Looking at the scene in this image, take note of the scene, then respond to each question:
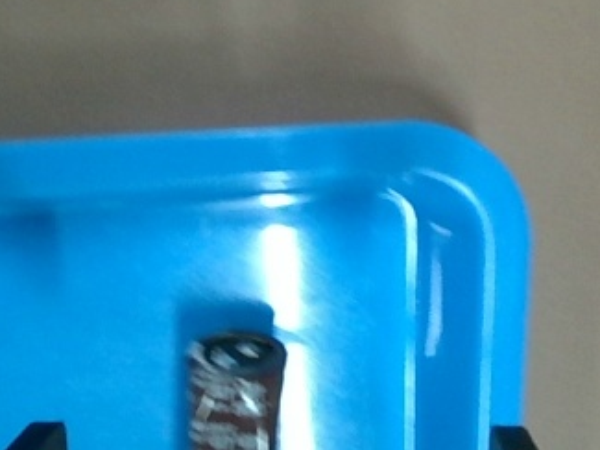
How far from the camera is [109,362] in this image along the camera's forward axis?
0.216 meters

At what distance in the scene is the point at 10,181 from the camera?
16.9cm

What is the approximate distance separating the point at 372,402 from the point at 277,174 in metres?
0.095

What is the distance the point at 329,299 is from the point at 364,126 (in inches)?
2.57

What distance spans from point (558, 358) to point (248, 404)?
114 mm

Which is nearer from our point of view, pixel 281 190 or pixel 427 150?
pixel 427 150

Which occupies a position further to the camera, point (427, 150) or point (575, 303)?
point (575, 303)

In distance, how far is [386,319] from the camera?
0.227 metres

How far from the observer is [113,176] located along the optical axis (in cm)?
17.2

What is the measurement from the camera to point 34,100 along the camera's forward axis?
0.638 feet

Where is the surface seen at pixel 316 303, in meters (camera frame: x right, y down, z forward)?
(0.005, 0.024, 0.222)

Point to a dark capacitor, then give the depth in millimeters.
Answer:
(231,445), 198 millimeters

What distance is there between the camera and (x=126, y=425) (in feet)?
0.731

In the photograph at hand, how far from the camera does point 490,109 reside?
0.215 metres

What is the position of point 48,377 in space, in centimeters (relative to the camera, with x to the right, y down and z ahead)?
(-7.4, 4.5, 21.5)

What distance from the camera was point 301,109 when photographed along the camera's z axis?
0.206 m

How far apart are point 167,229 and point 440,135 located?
0.082 m
